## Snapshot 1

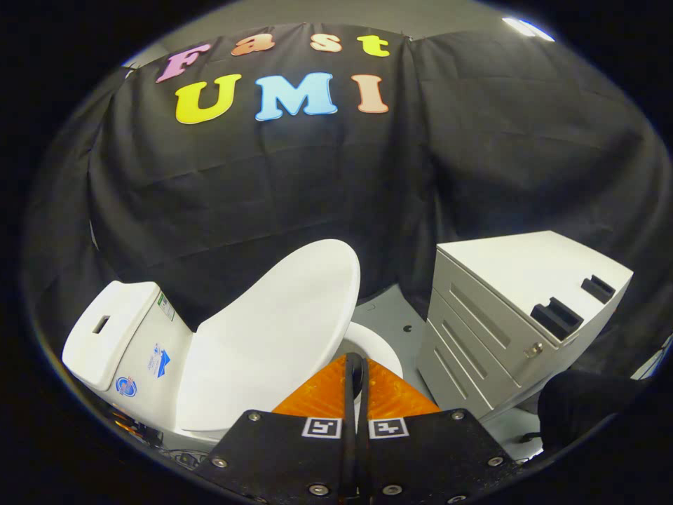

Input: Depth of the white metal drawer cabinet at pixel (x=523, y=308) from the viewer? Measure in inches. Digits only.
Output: 9.2
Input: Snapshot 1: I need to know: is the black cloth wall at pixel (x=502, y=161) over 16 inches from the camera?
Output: yes
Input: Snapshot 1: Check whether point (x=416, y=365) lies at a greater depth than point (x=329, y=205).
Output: no
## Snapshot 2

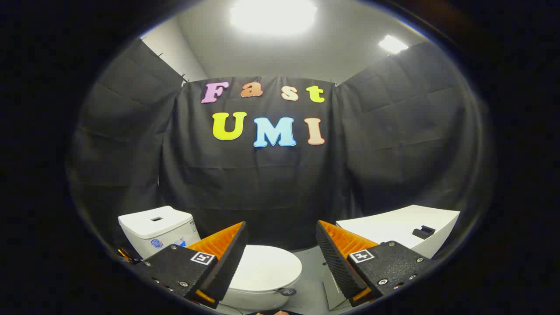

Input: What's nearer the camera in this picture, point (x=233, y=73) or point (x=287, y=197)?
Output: point (x=287, y=197)
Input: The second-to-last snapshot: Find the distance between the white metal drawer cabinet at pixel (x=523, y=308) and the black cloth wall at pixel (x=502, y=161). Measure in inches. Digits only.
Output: 31.2
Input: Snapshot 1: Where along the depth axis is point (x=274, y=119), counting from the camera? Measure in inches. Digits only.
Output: 32.9
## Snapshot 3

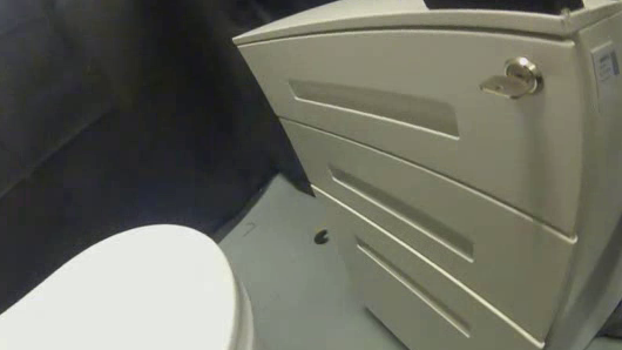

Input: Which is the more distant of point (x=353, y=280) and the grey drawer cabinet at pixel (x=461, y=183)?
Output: point (x=353, y=280)
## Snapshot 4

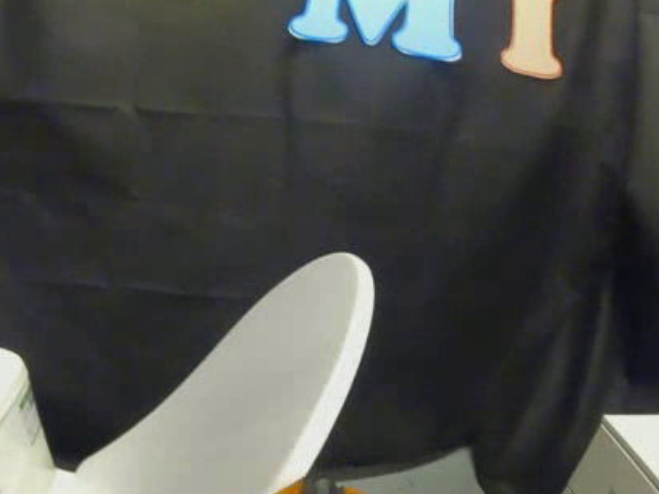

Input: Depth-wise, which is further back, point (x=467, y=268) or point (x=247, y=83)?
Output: point (x=467, y=268)
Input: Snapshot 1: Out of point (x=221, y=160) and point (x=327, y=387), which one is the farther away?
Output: point (x=221, y=160)
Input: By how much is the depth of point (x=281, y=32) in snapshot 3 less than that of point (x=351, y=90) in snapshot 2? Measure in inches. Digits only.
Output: 35.0
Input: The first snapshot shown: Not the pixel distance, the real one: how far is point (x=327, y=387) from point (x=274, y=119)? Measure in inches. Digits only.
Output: 43.0
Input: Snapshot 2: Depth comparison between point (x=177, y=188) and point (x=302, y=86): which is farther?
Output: point (x=302, y=86)
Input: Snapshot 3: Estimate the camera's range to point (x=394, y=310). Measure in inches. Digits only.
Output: 18.5
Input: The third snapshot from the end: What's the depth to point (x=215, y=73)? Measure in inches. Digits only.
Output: 94.1
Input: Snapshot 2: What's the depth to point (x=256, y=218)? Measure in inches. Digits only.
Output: 42.6
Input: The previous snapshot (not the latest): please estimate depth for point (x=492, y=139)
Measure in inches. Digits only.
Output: 7.6
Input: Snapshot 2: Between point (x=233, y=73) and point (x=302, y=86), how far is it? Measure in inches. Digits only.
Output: 85.2
